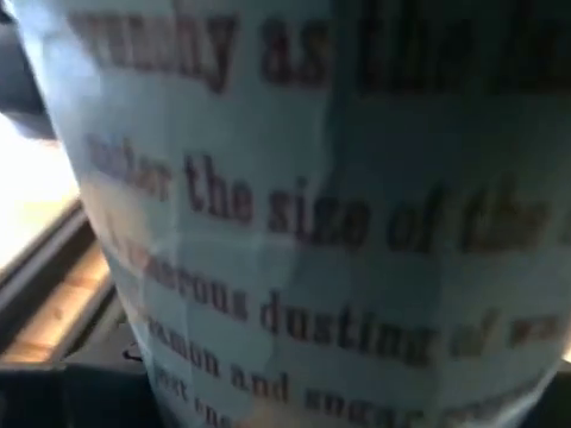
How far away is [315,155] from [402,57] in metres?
0.012

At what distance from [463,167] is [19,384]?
1.84 inches

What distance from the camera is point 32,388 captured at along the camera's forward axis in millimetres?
33

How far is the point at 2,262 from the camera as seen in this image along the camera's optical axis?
21.5 cm

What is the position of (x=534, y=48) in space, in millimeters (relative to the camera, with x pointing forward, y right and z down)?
(36, 22, -15)

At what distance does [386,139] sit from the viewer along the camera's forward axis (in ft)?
0.127

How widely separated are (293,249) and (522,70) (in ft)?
0.091

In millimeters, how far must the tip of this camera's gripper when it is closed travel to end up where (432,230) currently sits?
72

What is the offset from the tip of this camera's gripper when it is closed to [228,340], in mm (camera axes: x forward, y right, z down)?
(-61, -9, -4)

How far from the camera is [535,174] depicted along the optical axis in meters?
0.040

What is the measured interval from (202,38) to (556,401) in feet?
0.183

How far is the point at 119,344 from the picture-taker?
0.062 meters

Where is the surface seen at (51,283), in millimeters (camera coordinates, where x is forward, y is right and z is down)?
(213, -136, 41)

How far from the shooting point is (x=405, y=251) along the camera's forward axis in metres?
0.043

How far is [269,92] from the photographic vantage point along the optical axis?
3.9 centimetres

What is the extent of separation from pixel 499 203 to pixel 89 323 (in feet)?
0.635

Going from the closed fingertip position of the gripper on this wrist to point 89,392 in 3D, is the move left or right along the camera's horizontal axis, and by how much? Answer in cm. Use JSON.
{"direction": "left", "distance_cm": 2.1}

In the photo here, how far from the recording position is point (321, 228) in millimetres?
43

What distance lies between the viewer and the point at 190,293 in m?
0.048

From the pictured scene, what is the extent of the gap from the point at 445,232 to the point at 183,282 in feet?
0.102

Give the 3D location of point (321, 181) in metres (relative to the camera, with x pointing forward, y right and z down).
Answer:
(0.041, 0.004, -0.003)
